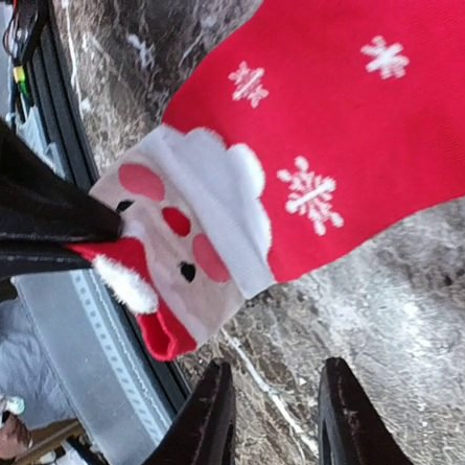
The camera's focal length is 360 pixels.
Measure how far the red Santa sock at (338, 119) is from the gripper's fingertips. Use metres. 0.071 metres
